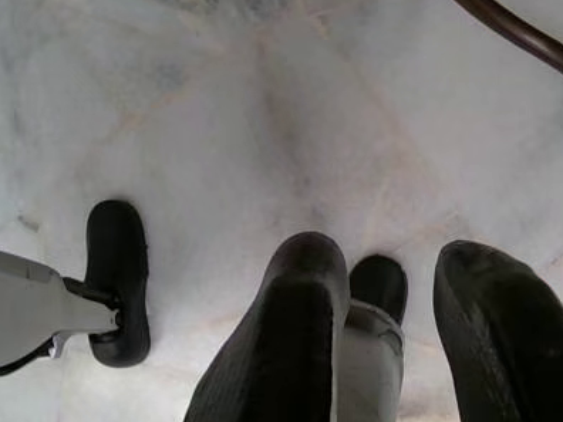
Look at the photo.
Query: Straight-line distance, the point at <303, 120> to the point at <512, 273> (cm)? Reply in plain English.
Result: Around 59.9 cm, point to point.
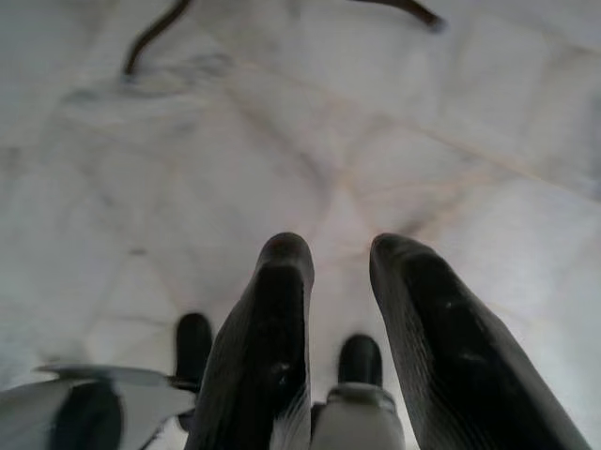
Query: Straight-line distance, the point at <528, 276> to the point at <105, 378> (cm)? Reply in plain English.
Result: Around 59.8 cm, point to point.
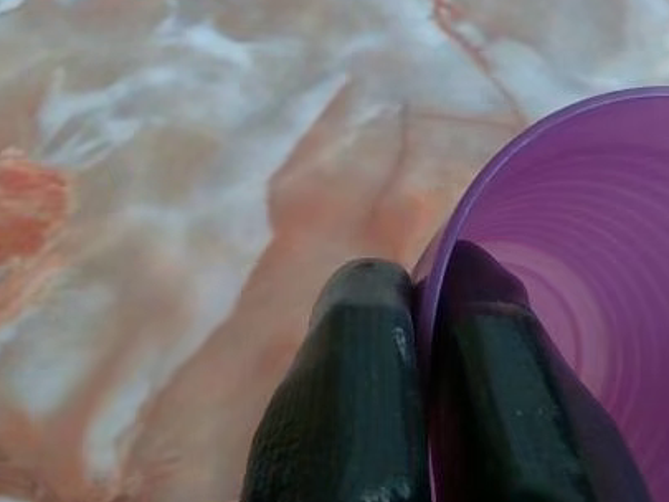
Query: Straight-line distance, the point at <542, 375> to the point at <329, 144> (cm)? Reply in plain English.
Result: Around 17.0 cm, point to point.
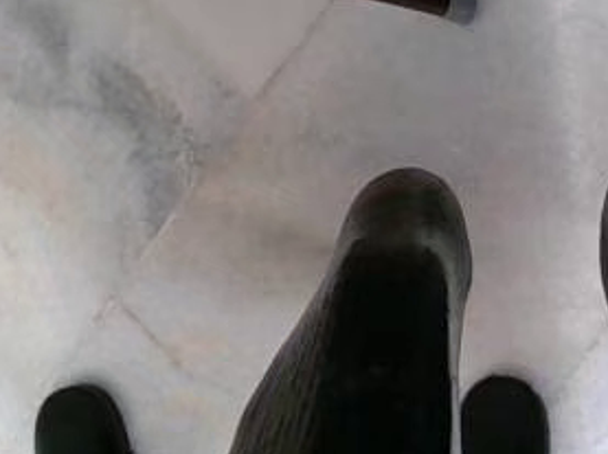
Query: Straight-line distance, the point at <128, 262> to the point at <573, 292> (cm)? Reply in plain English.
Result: Around 34.1 cm, point to point.
